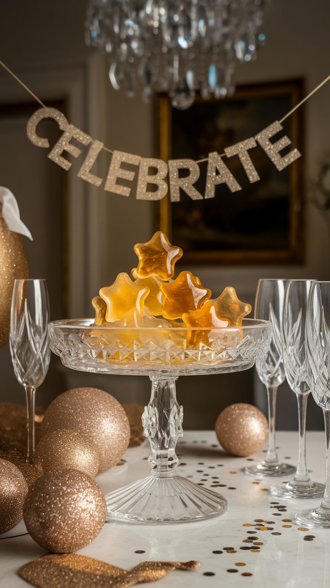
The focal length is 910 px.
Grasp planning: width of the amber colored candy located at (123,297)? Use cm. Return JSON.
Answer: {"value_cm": 5.1}
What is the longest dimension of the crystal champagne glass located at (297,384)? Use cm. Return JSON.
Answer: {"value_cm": 23.4}
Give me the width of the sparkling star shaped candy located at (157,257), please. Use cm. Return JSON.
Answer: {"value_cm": 4.8}
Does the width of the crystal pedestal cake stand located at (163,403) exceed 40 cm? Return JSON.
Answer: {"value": false}
